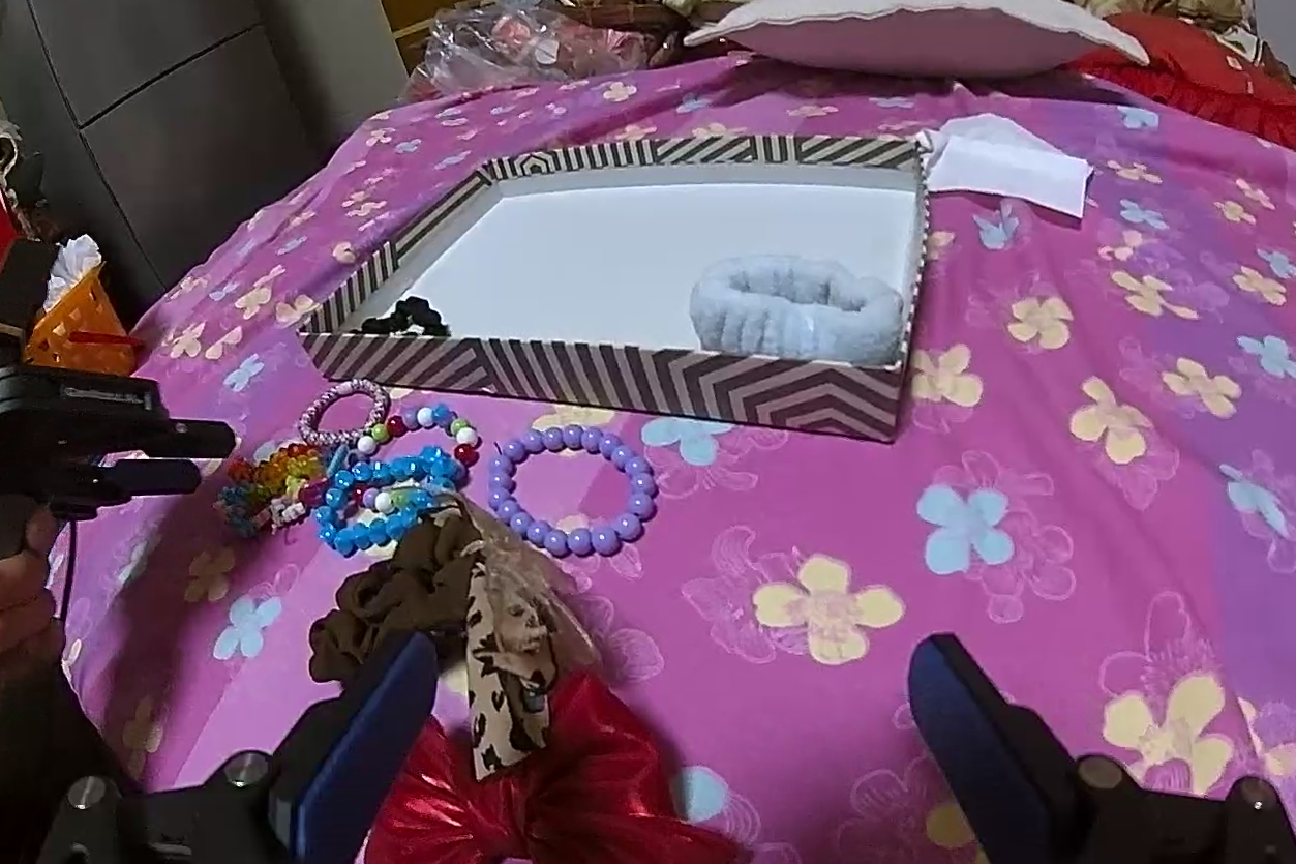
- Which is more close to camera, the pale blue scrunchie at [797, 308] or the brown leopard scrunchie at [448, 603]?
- The brown leopard scrunchie.
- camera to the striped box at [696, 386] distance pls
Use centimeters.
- About 24.5 cm.
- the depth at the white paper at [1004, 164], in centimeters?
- About 34.0 cm.
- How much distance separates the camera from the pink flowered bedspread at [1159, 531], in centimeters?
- About 17.4 cm.
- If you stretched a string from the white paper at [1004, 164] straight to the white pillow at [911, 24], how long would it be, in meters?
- About 0.214 m.
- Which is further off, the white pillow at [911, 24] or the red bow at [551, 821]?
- The white pillow.
